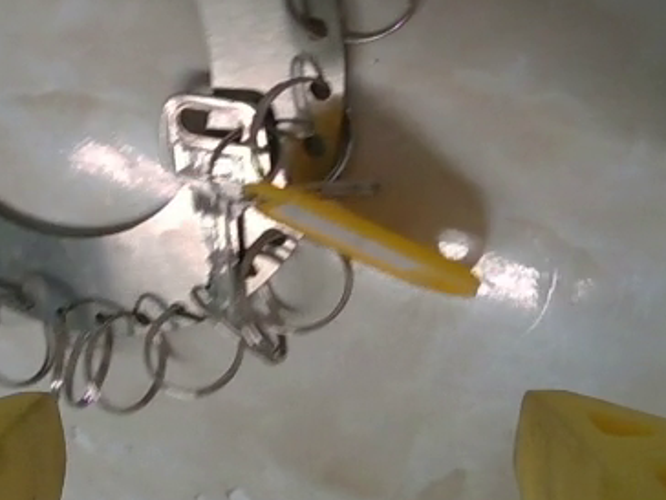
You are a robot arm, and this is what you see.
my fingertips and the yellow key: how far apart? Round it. 4 cm
